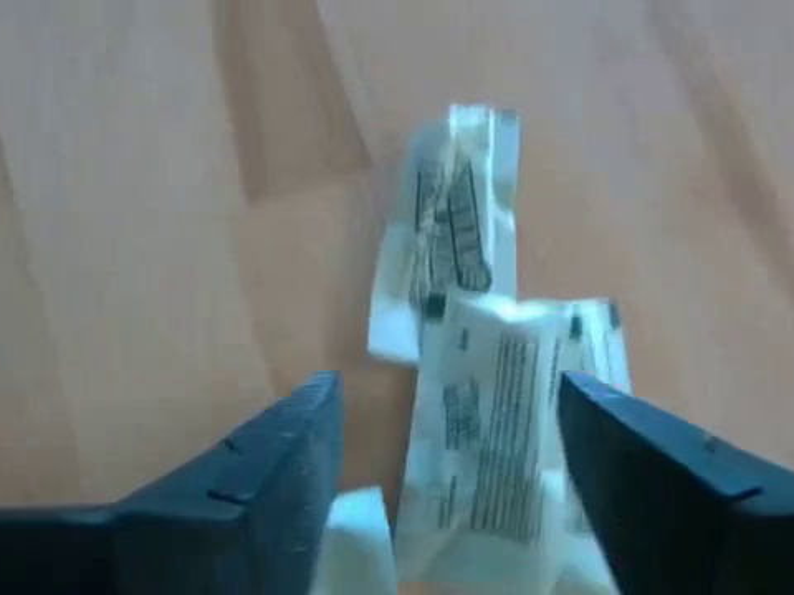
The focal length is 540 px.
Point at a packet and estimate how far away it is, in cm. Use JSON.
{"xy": [447, 250], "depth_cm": 12.3}
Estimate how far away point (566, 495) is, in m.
0.117
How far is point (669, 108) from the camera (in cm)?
14.1
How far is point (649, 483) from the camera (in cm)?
7.4
